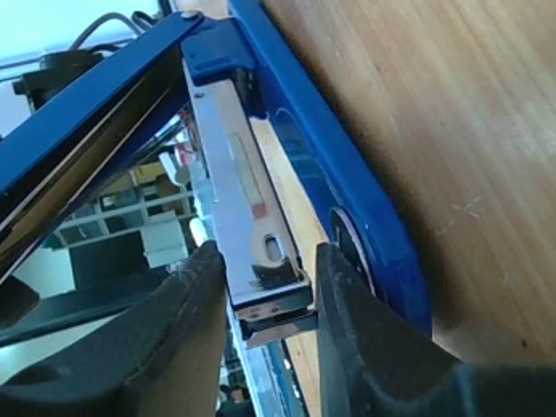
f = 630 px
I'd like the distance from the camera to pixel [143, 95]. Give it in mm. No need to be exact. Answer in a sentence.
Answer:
From the lens, pixel [143, 95] is about 206mm away.
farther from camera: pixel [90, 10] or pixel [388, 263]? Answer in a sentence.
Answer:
Checking pixel [90, 10] against pixel [388, 263], the farther from the camera turns out to be pixel [90, 10].
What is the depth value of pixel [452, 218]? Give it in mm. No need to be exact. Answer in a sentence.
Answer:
The camera depth at pixel [452, 218] is 115mm.
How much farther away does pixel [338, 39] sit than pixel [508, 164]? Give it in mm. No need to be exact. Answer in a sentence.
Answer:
With pixel [508, 164] set to zero depth, pixel [338, 39] sits at 60mm.
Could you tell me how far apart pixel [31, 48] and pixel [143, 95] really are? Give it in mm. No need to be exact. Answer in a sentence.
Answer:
The 3D distance between pixel [31, 48] and pixel [143, 95] comes to 803mm.
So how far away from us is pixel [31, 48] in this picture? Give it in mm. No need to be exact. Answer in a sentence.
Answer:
Looking through the camera, pixel [31, 48] is about 917mm away.
